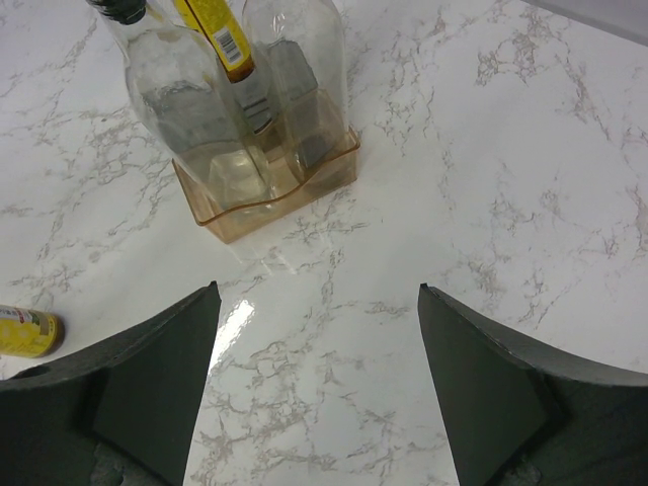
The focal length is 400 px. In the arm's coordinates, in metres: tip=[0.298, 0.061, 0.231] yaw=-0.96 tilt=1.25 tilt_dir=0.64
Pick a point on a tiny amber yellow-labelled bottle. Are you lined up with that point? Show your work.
Tiny amber yellow-labelled bottle: pixel (30, 333)
Spot straight below the gripper: (343, 358)
Gap right in the picture ~ -0.277 m
Gap up in the picture ~ 0.022 m
Picture right, in the arm's axes = (cos(yaw), sin(yaw)) = (cos(-0.96), sin(-0.96)) = (0.574, -0.819)
Picture up, in the arm's axes = (-sin(yaw), cos(yaw)) = (0.819, 0.574)
Move = gap right * picture right + gap up * picture up = -0.277 * (0.574, -0.819) + 0.022 * (0.819, 0.574) = (-0.141, 0.239) m
Goal = tip + move = (0.298, 0.061) + (-0.141, 0.239) = (0.157, 0.300) m
Length of the move = sqrt((-0.141)**2 + 0.239**2) = 0.277 m
Lined up (within 0.02 m)? 0.277 >= 0.02, so no
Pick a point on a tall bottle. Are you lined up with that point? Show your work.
Tall bottle: pixel (180, 95)
Spot straight below the gripper: (343, 358)
Gap right in the picture ~ -0.084 m
Gap up in the picture ~ 0.132 m
Picture right, in the arm's axes = (cos(yaw), sin(yaw)) = (cos(-0.96), sin(-0.96)) = (0.574, -0.819)
Picture up, in the arm's axes = (-sin(yaw), cos(yaw)) = (0.819, 0.574)
Move = gap right * picture right + gap up * picture up = -0.084 * (0.574, -0.819) + 0.132 * (0.819, 0.574) = (0.060, 0.145) m
Goal = tip + move = (0.298, 0.061) + (0.060, 0.145) = (0.358, 0.206) m
Length of the move = sqrt(0.060**2 + 0.145**2) = 0.157 m
Lined up (within 0.02 m)? 0.157 >= 0.02, so no
